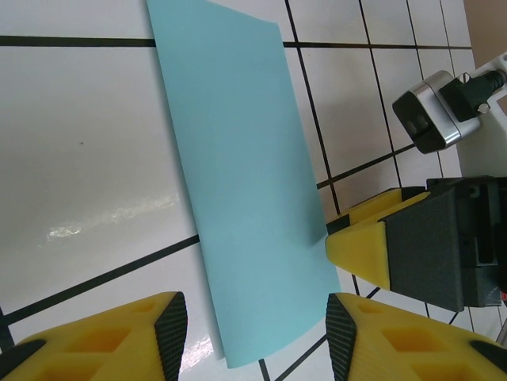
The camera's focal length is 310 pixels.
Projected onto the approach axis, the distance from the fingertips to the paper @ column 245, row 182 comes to 4 in.
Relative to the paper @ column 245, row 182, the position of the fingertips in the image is lower.
